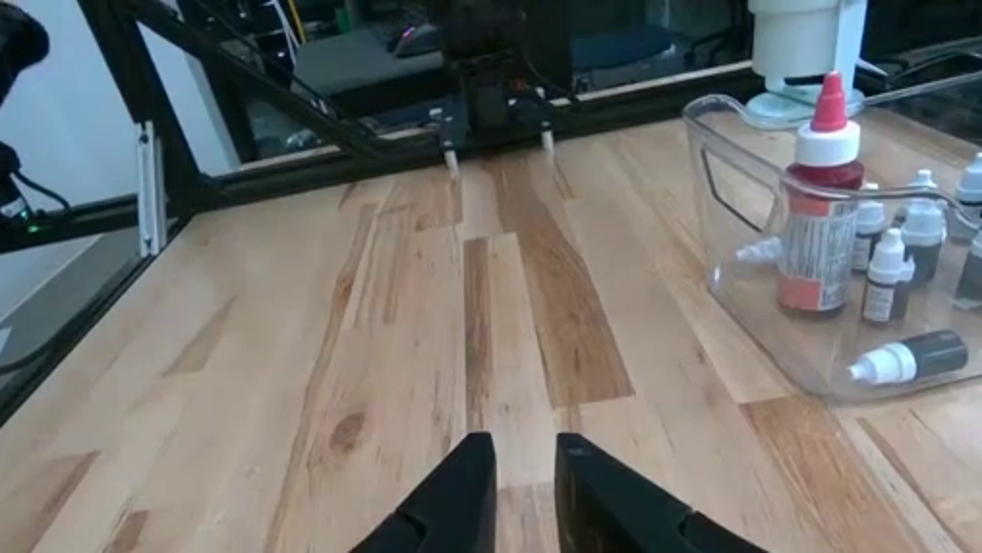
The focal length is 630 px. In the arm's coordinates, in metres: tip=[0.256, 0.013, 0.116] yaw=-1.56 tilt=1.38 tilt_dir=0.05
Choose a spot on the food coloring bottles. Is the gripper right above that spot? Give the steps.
Food coloring bottles: pixel (924, 244)
Where the gripper would land: below the picture
Offset right in the picture ≈ 0.219 m
Offset up in the picture ≈ 0.229 m
Picture right, in the arm's axes = (cos(yaw), sin(yaw)) = (cos(-1.56), sin(-1.56)) = (0.011, -1.000)
Picture up, in the arm's axes = (-sin(yaw), cos(yaw)) = (1.000, 0.011)
Move = offset right × picture right + offset up × picture up = 0.219 × (0.011, -1.000) + 0.229 × (1.000, 0.011) = (0.231, -0.216) m
Target = tip + move = (0.256, 0.013) + (0.231, -0.216) = (0.487, -0.203) m
Length of the move = √(0.231² + (-0.216)²) = 0.316 m
Lined up (within 0.02 m)? 0.316 ≥ 0.02, so no
